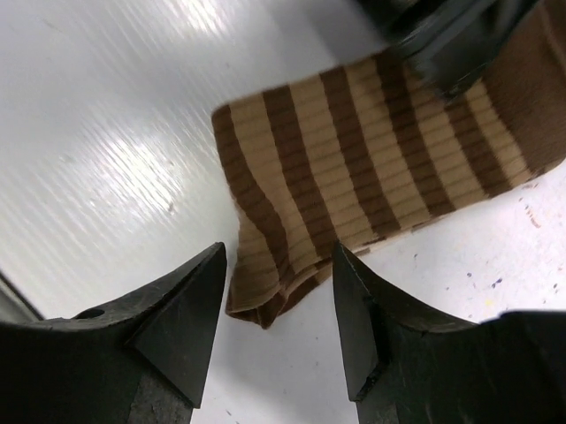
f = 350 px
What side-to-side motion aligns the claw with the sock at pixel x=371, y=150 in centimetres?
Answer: 4.1 cm to the right
